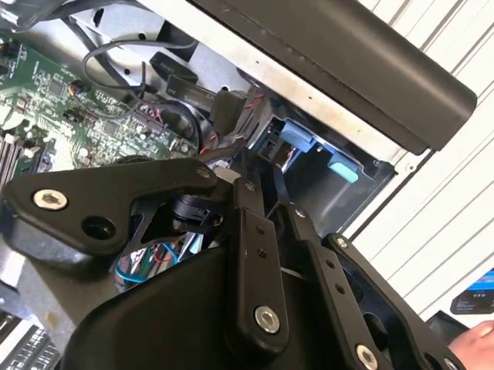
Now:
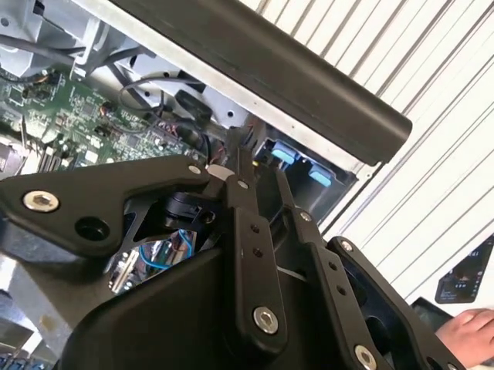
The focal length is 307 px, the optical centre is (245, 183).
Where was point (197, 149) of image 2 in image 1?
[187, 139]
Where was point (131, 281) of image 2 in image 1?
hidden
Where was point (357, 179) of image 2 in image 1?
[396, 173]
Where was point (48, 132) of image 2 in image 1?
[10, 118]
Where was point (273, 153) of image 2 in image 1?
[282, 137]
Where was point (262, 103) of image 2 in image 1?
[269, 63]
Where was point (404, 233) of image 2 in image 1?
[425, 238]
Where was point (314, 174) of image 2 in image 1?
[336, 166]
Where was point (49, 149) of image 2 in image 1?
[8, 136]
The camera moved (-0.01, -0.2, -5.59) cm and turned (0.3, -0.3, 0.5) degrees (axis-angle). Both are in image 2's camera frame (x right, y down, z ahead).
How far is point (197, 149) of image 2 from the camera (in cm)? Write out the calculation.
Match in image 1: (187, 139)
Lens distortion: small
Corrected for the turn = (187, 139) rotated by (-0.3, 0.3, -0.5) degrees = (188, 141)
Parallax in x = 188 − 197 = -9 px, too small to triangulate
Estimated depth ≈ 36.1 cm
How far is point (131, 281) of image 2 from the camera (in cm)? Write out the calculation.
Match in image 1: hidden, so can't triangulate
Estimated depth ≈ 43.2 cm
